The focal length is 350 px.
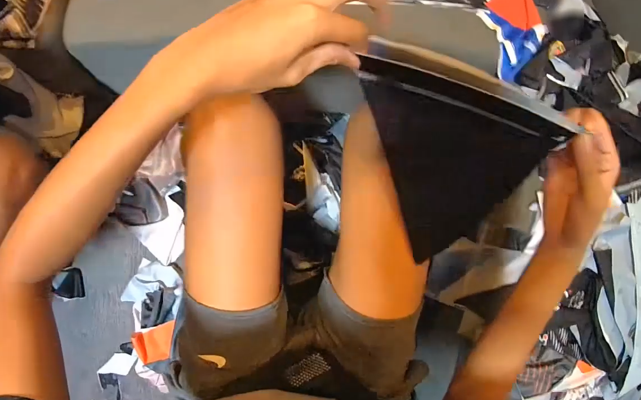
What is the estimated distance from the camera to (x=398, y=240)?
35.3 centimetres

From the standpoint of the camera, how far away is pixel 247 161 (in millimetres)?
313

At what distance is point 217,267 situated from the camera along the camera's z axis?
13.05 inches

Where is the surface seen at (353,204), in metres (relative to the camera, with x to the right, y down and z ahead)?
(0.035, 0.005, 0.375)

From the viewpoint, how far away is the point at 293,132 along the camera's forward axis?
724 millimetres

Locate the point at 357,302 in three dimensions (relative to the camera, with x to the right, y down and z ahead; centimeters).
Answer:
(4.5, 11.6, 38.4)

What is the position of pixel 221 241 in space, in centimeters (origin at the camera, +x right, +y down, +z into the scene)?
(-9.5, 4.2, 32.6)

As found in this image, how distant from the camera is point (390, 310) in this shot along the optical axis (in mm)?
373

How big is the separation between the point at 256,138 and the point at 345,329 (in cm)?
24.8

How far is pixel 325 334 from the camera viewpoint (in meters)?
0.423

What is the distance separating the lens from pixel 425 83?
0.240m

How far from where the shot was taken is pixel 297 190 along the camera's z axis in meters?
0.764

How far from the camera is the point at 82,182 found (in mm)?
194
